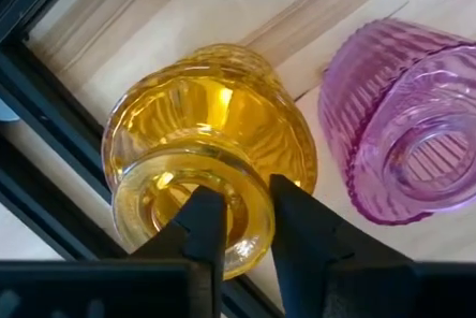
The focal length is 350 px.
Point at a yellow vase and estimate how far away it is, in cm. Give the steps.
Position in the image: (207, 140)
Edge pixels: (157, 71), (256, 264)
Size in pixels = sqrt((256 - 157)**2 + (264 - 71)**2) = 217 px
Actual size ~ 6.8 cm
Distance = focal length * actual size / size in pixels = 350 * 6.8 / 217 = 11.0 cm
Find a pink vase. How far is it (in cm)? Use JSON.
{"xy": [415, 129], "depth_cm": 10.6}
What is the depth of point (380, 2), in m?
0.158
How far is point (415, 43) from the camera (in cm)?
12.0
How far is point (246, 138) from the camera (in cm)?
11.0
